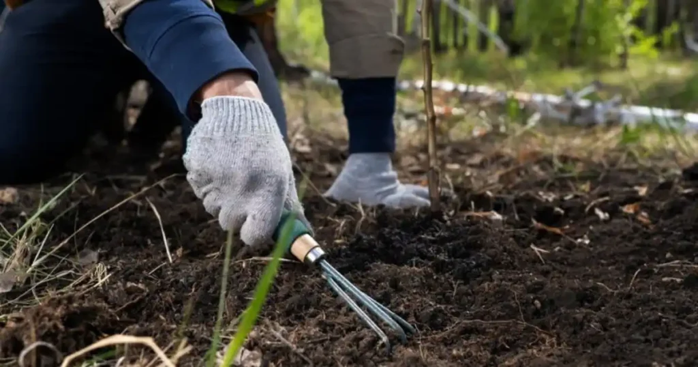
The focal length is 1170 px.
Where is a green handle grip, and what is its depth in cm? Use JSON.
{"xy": [294, 229], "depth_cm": 120.2}
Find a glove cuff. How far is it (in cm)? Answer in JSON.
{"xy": [236, 117], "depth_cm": 121.1}
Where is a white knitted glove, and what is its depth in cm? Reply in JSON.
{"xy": [241, 168], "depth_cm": 119.3}
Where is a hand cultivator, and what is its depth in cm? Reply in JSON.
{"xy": [341, 282], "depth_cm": 118.7}
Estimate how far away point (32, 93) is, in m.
1.646
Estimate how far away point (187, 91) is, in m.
1.258
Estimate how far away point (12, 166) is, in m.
1.656
